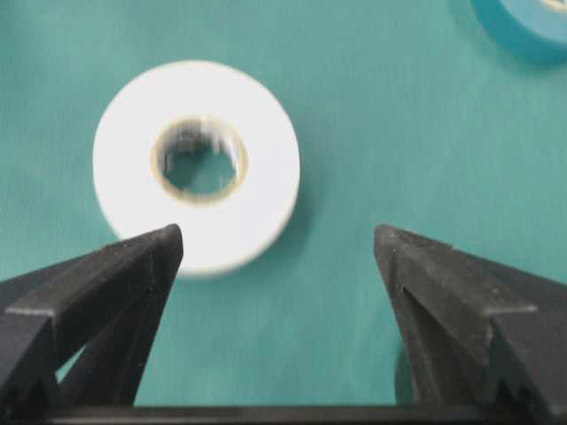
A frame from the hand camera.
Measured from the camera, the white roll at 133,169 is 21.0 cm away.
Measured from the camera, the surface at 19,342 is 7.7 cm away.
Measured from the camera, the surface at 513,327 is 8.2 cm away.
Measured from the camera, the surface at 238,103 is 22.4 cm away.
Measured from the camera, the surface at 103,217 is 22.3 cm away.
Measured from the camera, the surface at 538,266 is 24.6 cm away.
